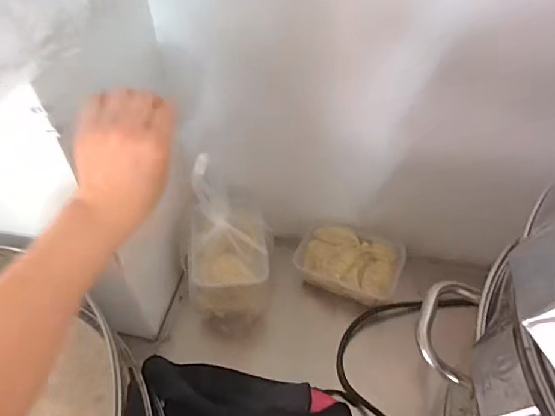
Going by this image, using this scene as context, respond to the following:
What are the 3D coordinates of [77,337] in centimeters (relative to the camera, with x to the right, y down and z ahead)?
(-25.3, 16.4, 56.4)

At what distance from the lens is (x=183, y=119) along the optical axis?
0.688 m

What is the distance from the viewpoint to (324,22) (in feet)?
2.114

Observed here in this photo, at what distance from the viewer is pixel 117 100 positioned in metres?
0.376

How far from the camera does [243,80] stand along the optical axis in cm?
66.0

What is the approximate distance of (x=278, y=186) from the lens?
737mm

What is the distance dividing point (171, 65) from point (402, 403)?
64.6cm

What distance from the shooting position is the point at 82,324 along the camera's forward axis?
565 mm

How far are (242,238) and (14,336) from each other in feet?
1.388

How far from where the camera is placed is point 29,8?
33.6 cm

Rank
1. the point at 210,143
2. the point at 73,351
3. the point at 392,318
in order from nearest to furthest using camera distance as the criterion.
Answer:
the point at 73,351
the point at 210,143
the point at 392,318

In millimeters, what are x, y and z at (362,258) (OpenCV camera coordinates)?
(137, 82, 745)

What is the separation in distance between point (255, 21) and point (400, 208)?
1.332 feet

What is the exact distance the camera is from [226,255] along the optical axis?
716 millimetres

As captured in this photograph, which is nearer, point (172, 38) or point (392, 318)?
point (172, 38)

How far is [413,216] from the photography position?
2.648ft

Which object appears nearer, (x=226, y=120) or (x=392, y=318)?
(x=226, y=120)

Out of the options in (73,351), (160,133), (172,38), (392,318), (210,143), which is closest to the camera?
(160,133)

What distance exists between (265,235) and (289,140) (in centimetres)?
15.7

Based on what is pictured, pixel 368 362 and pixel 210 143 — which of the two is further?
pixel 368 362

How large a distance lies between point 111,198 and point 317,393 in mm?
450

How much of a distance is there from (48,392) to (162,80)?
0.437 metres

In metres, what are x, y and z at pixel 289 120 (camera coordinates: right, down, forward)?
(0.018, -0.134, 0.698)
